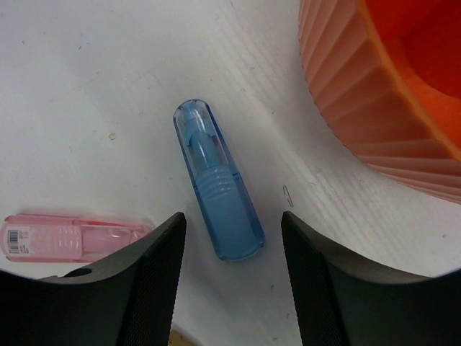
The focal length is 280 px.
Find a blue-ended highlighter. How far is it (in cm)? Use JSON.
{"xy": [234, 227], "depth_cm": 14.0}
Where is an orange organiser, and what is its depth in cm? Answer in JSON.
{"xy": [382, 60], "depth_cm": 5.6}
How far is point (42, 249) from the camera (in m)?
0.15
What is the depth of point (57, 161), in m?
0.16
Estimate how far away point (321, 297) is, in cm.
8.1
